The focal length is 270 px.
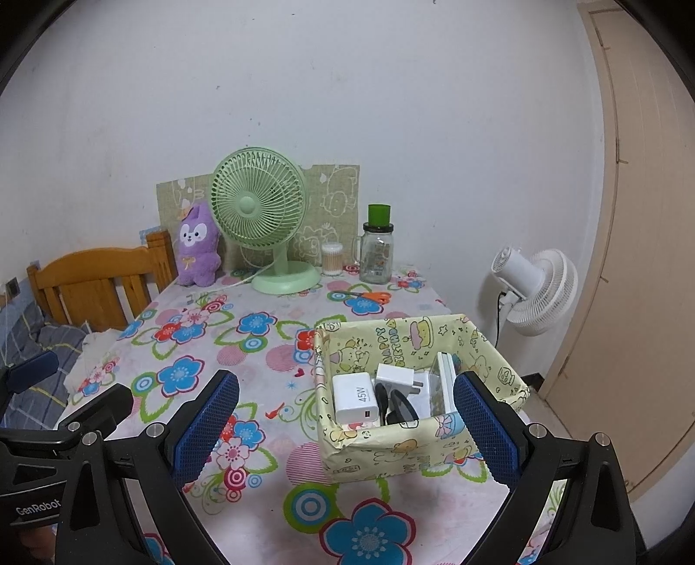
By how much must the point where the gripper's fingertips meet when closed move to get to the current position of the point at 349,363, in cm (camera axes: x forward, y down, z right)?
(19.7, 4.5, 0.4)

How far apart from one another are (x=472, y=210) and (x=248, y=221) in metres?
0.636

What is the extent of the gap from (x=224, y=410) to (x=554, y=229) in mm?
1122

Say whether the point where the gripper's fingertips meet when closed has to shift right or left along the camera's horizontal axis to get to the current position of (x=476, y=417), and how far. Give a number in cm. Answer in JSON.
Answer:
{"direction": "right", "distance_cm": 4.8}

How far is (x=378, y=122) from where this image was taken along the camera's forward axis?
0.594m

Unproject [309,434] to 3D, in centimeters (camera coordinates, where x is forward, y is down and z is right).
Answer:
(27.6, 15.6, -4.1)

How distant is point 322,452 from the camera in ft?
0.629

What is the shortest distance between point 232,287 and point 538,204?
101.1 centimetres

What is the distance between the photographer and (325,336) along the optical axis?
0.301 meters

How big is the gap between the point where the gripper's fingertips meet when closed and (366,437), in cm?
7.8

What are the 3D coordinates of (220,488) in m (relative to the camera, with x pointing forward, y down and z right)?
(0.201, 0.196, -0.129)

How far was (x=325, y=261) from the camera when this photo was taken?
0.681m

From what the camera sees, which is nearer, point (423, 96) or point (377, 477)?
point (377, 477)

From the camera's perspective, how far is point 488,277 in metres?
0.831

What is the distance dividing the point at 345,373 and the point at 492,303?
775mm

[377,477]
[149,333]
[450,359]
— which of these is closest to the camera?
[377,477]

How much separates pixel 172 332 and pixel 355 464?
1.426 ft

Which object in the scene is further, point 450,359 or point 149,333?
point 149,333

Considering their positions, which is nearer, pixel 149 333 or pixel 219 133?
pixel 149 333

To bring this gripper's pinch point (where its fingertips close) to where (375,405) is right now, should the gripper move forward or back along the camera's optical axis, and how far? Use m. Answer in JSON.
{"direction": "forward", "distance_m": 0.136}

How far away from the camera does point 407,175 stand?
0.667 meters

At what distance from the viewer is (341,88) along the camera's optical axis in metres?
0.541

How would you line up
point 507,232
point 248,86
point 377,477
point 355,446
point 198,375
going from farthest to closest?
point 507,232 > point 248,86 > point 198,375 > point 377,477 > point 355,446

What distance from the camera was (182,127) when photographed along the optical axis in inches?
20.86

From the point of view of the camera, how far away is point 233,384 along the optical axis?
101 mm

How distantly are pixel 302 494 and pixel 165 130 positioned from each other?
0.874 meters

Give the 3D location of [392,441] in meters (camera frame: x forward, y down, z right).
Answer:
(0.175, 0.106, 0.034)
